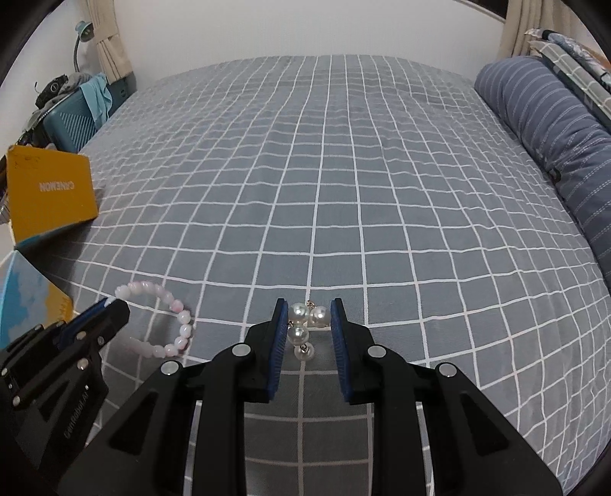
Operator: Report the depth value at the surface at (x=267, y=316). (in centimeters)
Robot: 18.6 centimeters
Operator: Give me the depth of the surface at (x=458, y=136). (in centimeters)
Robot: 40.3 centimeters
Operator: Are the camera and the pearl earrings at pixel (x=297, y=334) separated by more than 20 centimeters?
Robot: no
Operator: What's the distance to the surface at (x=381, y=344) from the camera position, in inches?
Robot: 6.6 inches
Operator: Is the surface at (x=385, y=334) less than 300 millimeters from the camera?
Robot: yes
